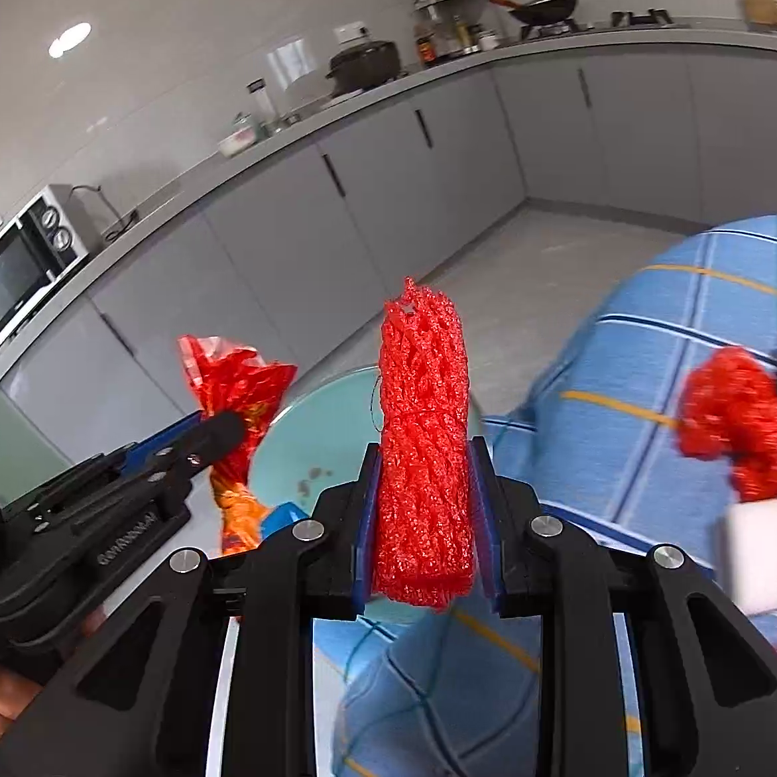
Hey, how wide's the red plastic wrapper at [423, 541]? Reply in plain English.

2.4 cm wide.

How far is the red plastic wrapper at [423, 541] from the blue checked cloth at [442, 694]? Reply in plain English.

Looks like 19.6 cm.

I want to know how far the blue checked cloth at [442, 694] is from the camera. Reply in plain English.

19.2 cm or so.

